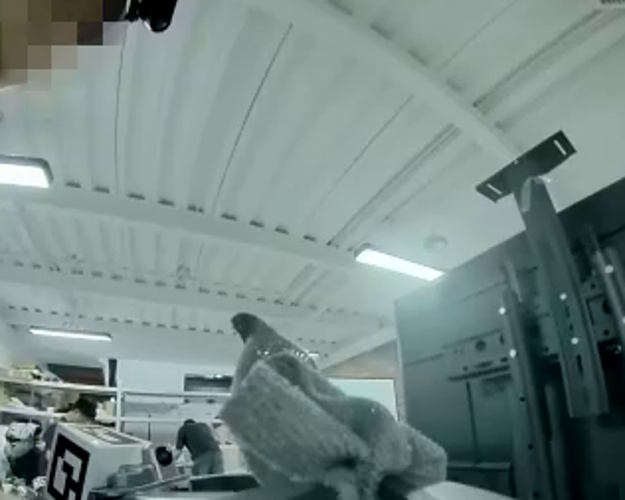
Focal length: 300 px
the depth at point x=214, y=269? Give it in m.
3.295

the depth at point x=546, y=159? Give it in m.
0.594

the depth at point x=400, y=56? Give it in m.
1.357

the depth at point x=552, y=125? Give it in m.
1.571

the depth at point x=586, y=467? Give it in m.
0.310

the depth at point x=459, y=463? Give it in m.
0.591

